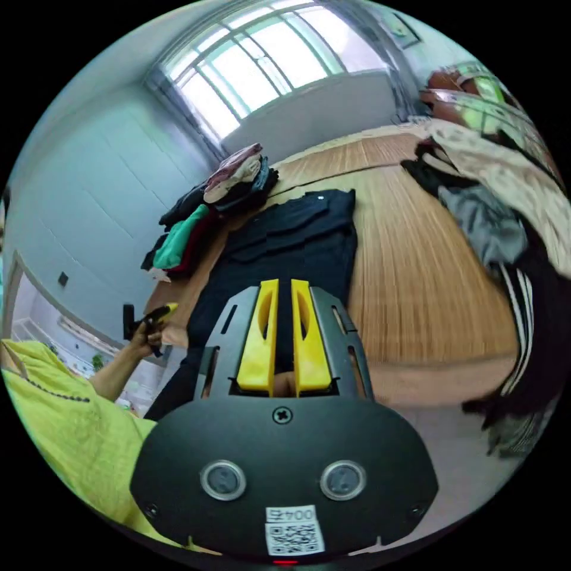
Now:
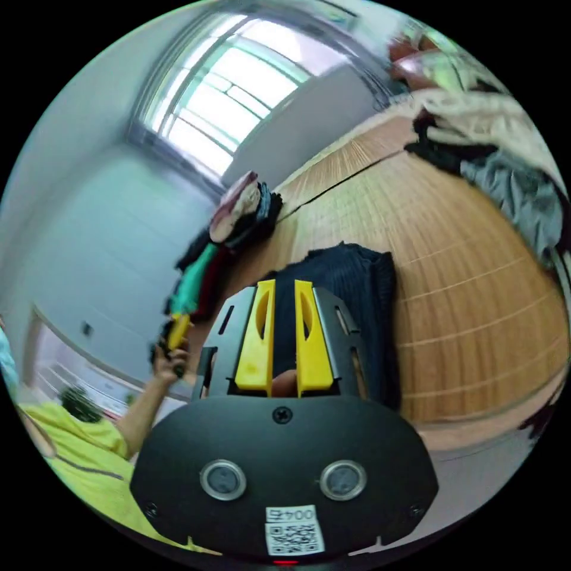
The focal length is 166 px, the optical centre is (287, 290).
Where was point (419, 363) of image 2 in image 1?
[365, 318]
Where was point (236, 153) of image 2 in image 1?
[244, 120]
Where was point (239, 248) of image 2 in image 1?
[228, 213]
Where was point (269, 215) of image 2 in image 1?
[264, 188]
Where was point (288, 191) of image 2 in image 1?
[286, 170]
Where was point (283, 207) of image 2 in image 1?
[278, 184]
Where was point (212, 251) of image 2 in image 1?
[203, 211]
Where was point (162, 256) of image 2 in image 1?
[146, 210]
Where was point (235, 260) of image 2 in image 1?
[222, 223]
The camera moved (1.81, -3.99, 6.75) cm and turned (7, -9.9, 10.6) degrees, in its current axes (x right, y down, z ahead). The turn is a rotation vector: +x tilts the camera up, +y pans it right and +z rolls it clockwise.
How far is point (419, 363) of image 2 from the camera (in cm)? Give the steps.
Match in image 1: (365, 318)
Lens distortion: too large to triangulate
Depth by eye ~ 14.3 cm
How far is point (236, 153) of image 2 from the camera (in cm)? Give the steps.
Match in image 1: (244, 120)
Lens distortion: too large to triangulate
Depth by eye ~ 153.3 cm
